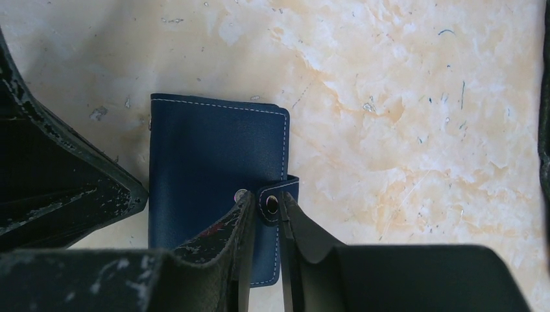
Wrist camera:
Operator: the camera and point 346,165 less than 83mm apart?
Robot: no
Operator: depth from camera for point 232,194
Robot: Maybe 156mm.
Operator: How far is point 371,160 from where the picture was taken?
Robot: It's roughly 210mm from the lens.
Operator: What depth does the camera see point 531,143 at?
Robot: Estimated at 282mm.
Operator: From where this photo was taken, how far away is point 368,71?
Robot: It's roughly 204mm from the lens.
